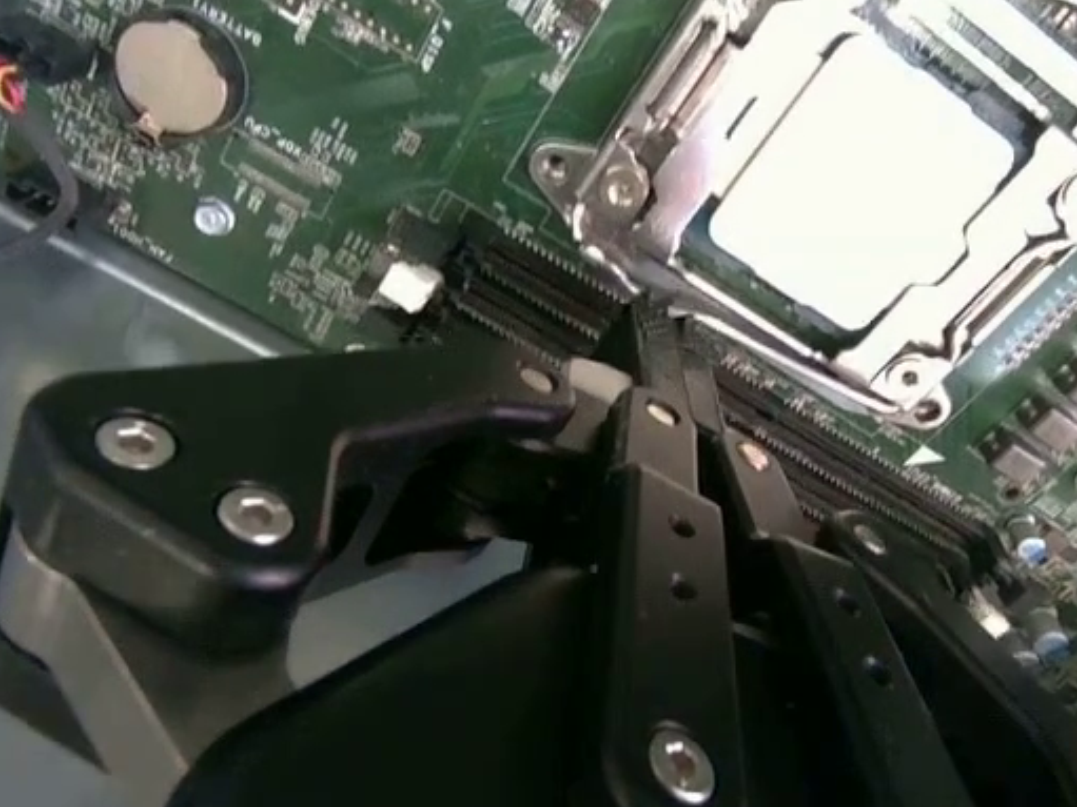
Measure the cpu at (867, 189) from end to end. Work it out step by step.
Real span: about 4.4 cm
Endpoints: (788, 295), (945, 86)
Span in the image = sqrt((945 - 788)^2 + (295 - 86)^2) = 261 px
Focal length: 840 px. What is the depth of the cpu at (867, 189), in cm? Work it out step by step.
Depth = focal length * real span / span in the image = 840 * 4.4 / 261 = 14.2 cm
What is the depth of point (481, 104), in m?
0.152
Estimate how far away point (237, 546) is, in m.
0.066
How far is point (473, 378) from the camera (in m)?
0.103
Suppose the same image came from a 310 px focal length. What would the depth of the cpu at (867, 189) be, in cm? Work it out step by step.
Depth = focal length * real span / span in the image = 310 * 4.4 / 261 = 5.2 cm
